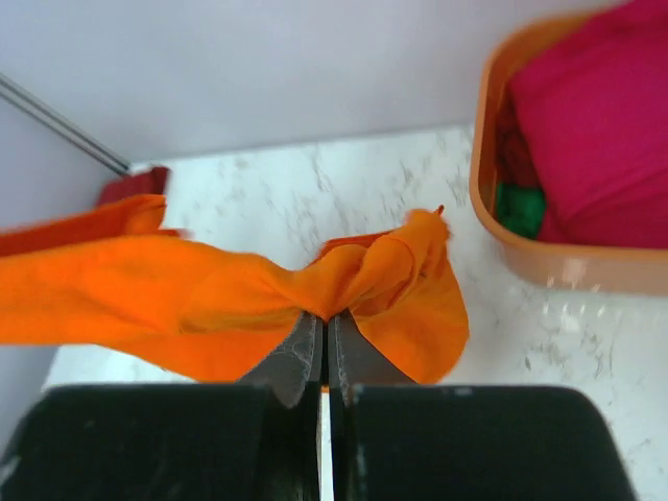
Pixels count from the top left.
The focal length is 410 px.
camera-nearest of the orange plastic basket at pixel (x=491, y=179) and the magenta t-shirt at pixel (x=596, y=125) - The magenta t-shirt.
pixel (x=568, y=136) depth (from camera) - 41.3 cm.
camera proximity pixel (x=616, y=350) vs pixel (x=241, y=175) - Pixel (x=616, y=350).
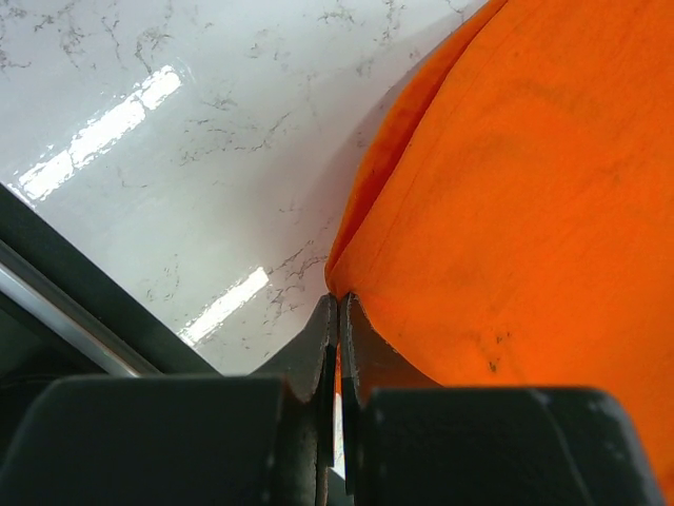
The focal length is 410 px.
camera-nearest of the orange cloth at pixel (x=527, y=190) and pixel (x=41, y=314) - Pixel (x=41, y=314).
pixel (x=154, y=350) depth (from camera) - 23.6 cm.
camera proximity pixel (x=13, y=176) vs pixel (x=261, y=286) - Pixel (x=13, y=176).
